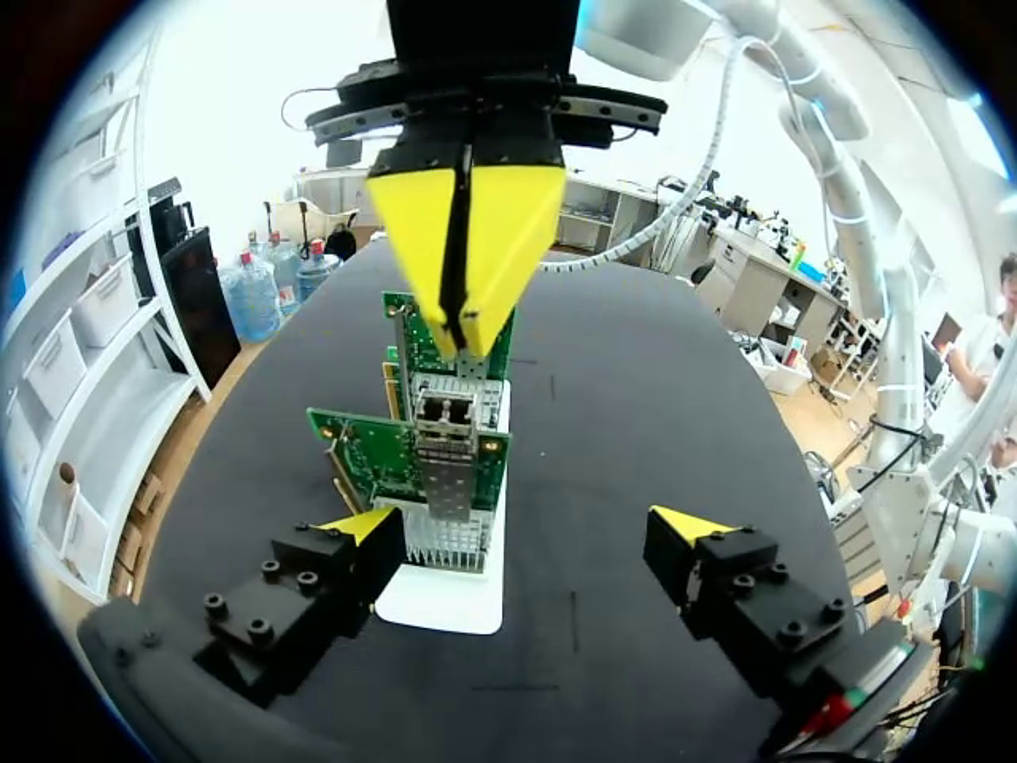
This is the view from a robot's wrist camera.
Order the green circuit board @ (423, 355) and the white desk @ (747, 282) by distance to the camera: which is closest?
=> green circuit board
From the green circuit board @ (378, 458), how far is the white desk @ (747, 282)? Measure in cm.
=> 205.6
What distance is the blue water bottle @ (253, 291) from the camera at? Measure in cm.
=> 121.0
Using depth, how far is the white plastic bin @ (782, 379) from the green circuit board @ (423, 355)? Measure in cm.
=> 227.0
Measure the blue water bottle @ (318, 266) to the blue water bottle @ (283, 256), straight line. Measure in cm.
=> 39.4
